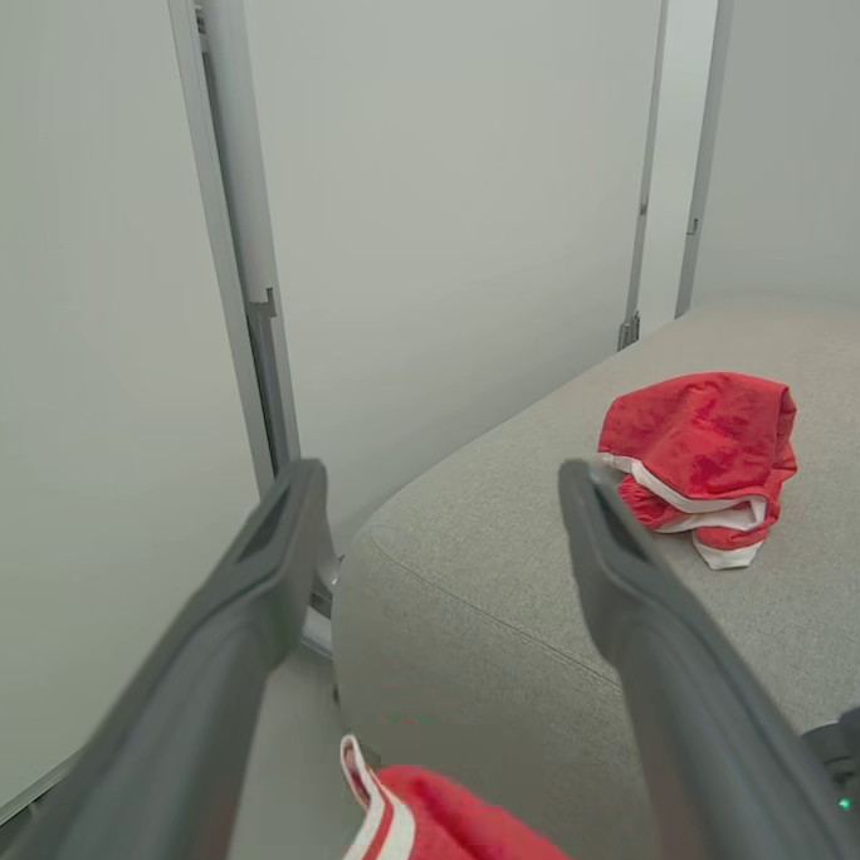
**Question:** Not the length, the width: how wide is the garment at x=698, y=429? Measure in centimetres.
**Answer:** Approximately 14.1 cm.

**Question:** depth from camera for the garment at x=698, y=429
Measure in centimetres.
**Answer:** Somewhere near 47.6 cm.

